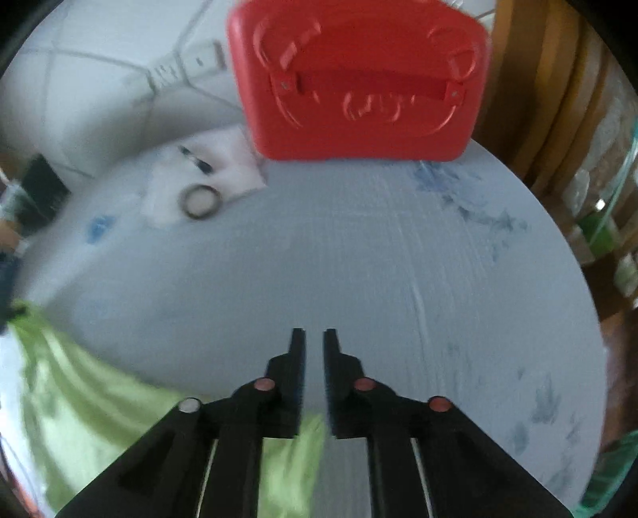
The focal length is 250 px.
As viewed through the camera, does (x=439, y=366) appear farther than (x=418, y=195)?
No

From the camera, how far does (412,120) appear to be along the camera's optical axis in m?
0.251

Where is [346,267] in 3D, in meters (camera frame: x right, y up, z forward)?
(0.028, 0.002, 0.229)

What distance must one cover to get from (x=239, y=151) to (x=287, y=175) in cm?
10.6

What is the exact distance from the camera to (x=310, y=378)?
183 millimetres

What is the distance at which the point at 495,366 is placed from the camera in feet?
0.563

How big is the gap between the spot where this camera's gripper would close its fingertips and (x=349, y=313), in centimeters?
8.4

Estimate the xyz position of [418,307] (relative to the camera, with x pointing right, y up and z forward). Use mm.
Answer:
(92, -34, 207)

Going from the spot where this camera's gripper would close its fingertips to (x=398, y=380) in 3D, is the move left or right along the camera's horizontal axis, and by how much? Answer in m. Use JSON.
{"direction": "right", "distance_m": 0.065}

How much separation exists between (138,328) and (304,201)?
0.767 ft

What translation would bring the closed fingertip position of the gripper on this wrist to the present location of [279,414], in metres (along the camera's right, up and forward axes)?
(-0.014, -0.014, -0.055)

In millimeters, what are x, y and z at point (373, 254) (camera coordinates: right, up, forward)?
(56, 15, 235)

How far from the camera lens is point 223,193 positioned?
28.9 centimetres

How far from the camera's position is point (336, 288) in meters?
0.220

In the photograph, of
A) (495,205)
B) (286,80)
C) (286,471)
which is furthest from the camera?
(495,205)

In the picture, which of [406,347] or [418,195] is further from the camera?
[418,195]

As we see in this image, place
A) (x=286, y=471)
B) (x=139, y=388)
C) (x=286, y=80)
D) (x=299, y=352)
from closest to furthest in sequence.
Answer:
(x=299, y=352) < (x=286, y=471) < (x=139, y=388) < (x=286, y=80)

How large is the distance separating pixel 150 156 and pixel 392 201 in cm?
46.2

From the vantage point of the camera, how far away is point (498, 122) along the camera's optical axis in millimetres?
437

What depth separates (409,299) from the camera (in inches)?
8.29

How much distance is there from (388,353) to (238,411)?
150 mm

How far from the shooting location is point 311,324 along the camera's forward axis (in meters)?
0.205

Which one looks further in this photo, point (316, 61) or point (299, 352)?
point (316, 61)

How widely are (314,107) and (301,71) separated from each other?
4.8cm

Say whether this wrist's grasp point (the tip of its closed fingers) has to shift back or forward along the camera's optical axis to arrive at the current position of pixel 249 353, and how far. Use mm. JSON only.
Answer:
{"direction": "forward", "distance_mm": 65}

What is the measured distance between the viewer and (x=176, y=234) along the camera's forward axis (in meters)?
0.264

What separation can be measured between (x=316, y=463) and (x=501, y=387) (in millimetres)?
177
